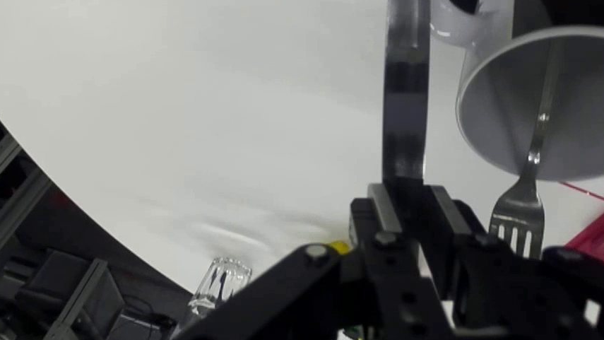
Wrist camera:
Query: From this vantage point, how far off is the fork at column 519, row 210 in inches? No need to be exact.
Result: about 9 inches
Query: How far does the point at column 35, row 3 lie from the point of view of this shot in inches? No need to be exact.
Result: about 16 inches
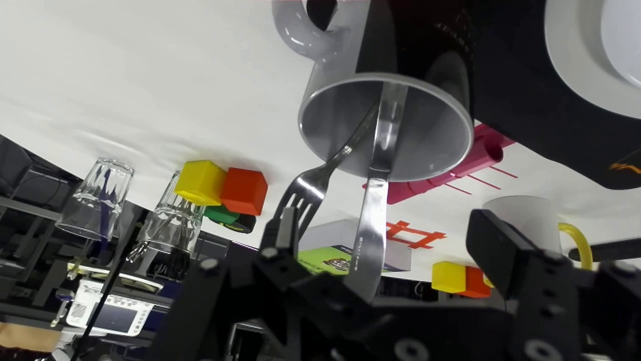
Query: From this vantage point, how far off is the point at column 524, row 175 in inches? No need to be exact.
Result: about 14 inches
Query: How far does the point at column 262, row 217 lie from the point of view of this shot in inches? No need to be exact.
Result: about 26 inches
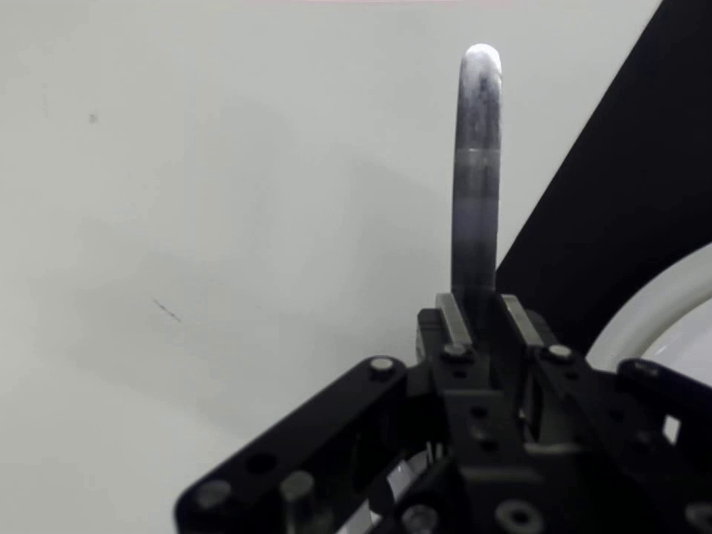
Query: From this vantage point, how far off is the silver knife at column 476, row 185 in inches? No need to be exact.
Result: about 6 inches
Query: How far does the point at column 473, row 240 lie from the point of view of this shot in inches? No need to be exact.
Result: about 6 inches
